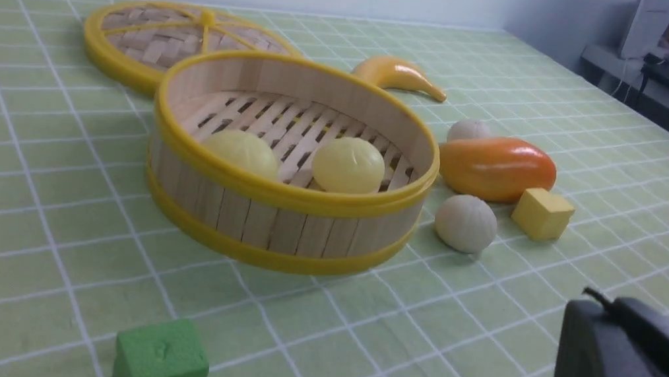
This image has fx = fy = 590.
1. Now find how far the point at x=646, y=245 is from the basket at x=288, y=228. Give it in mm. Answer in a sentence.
A straight line from the basket at x=288, y=228 to the point at x=646, y=245 would be 393 millimetres long.
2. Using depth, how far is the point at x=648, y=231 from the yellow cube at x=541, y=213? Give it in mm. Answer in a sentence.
The estimated distance from the yellow cube at x=541, y=213 to the point at x=648, y=231 is 172 millimetres.
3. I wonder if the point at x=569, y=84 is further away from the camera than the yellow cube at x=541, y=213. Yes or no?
Yes.
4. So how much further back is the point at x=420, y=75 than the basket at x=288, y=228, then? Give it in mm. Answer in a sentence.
The camera's distance to the point at x=420, y=75 is greater than its distance to the basket at x=288, y=228 by 333 millimetres.
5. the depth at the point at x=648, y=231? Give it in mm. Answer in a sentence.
Looking through the camera, the point at x=648, y=231 is about 607 millimetres away.
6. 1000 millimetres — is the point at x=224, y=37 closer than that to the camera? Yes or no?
Yes.
